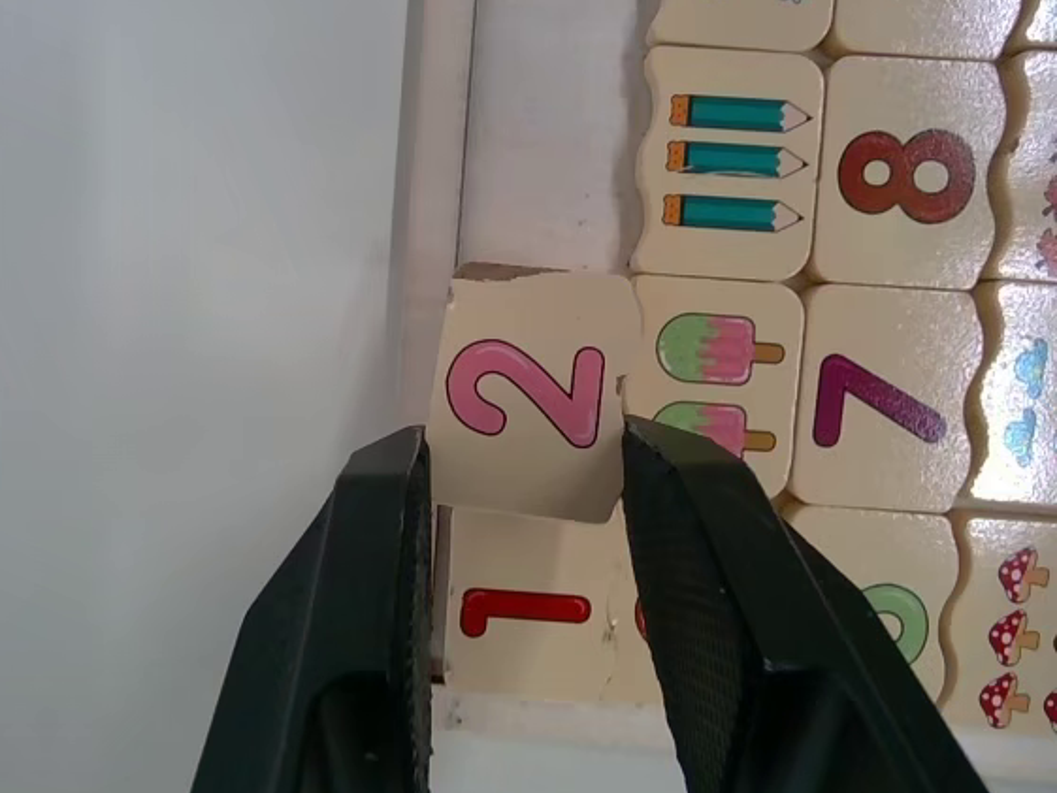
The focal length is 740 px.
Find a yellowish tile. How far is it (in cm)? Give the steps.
Position in the image: (912, 134)
Edges: (899, 285), (919, 60)
Apparent span = √((919 − 899)² + (285 − 60)²) = 226 px
Physical span ≈ 3.5 cm
Distance from the camera = focal length × physical span ÷ apparent span = 740 × 3.5 ÷ 226 = 11.5 cm
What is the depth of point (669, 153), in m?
0.12
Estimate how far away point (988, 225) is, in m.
0.12
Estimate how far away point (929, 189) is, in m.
0.12
